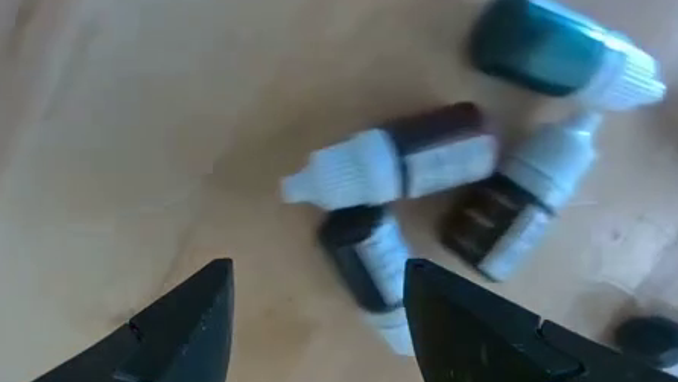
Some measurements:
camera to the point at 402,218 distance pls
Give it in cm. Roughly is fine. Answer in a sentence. The camera is separated from the point at 402,218 by 14 centimeters.
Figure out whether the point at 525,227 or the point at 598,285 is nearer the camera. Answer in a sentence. Of the point at 598,285 and the point at 525,227, the shallower in depth is the point at 525,227.
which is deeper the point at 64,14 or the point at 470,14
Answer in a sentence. Looking at the point at 64,14 and the point at 470,14, the one further back is the point at 470,14.
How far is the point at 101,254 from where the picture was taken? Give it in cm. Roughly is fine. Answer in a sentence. The depth of the point at 101,254 is 12 centimeters.
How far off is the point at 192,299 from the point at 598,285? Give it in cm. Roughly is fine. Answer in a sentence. Taking depth into account, the point at 598,285 and the point at 192,299 are 13 centimeters apart.
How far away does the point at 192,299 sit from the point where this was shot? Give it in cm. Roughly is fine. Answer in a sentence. Seen from the camera, the point at 192,299 lies at a depth of 8 centimeters.
